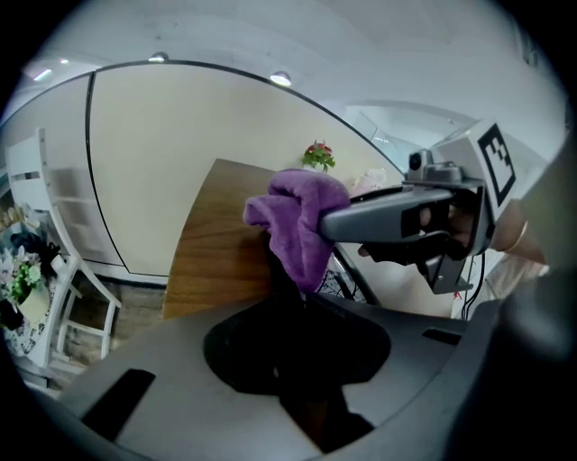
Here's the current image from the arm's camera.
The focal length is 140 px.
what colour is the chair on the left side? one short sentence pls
The chair on the left is white.

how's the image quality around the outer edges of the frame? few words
Dark corners, fisheye distortion, some blur

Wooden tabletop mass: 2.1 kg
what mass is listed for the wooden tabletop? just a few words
2.1 kg

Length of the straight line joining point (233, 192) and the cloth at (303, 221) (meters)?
approximately 0.190 metres

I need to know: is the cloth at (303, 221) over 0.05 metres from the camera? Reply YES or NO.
YES

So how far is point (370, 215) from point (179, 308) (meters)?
approximately 0.153 metres

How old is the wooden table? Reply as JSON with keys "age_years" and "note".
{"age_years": null, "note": "can't tell the table's age from a photo"}

